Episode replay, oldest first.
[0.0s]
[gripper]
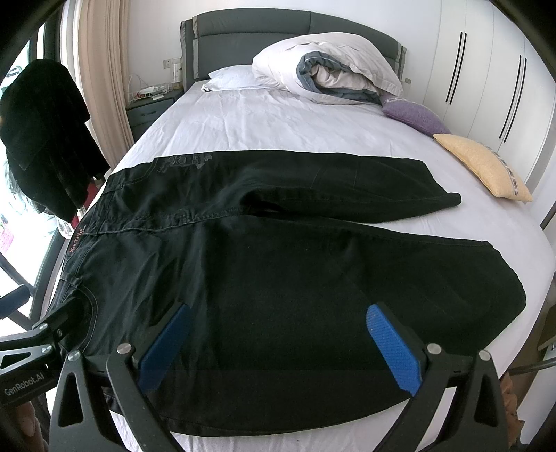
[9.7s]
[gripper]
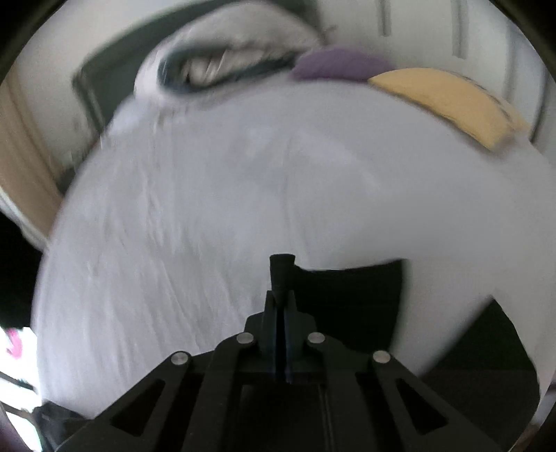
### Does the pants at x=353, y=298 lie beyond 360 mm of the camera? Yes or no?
no

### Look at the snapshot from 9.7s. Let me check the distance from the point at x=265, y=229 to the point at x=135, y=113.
1076 mm

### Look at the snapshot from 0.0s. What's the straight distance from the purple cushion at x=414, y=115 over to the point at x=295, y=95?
567 mm

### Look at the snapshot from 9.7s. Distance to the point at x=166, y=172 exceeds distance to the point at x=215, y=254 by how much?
144 mm

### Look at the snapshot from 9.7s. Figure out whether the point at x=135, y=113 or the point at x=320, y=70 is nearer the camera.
the point at x=320, y=70

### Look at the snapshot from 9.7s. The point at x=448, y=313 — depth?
140 mm

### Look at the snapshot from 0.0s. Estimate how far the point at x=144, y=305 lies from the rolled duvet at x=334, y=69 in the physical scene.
1079 mm

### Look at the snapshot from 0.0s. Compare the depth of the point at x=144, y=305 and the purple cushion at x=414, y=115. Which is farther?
the purple cushion at x=414, y=115

